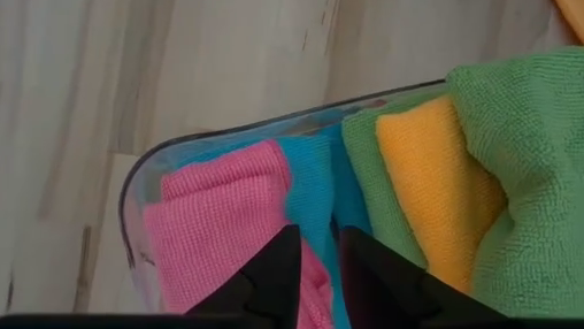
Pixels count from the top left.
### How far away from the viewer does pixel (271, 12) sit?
26.4 cm

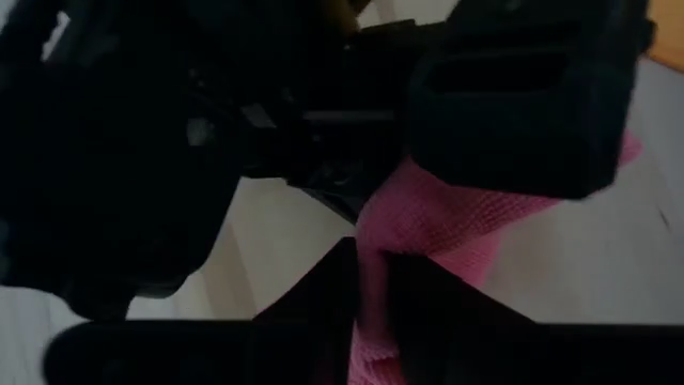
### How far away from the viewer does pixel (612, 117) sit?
4.6 cm

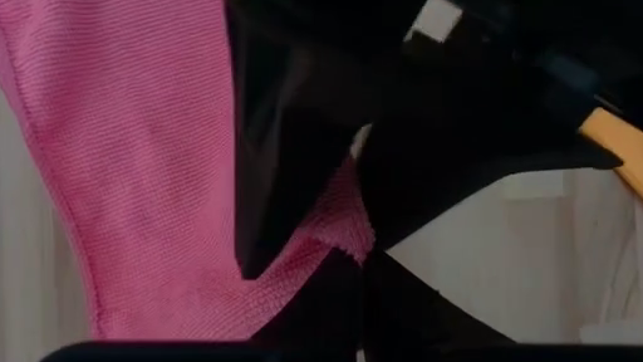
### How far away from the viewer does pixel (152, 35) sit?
16.6 cm

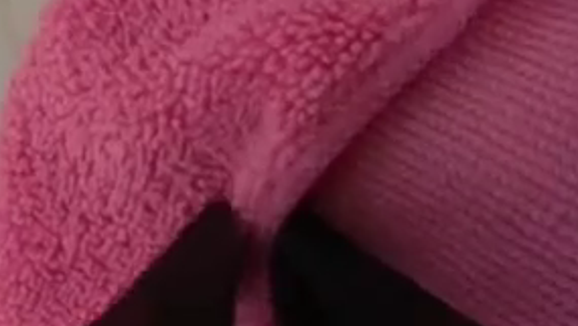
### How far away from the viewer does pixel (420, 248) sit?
10.1 cm

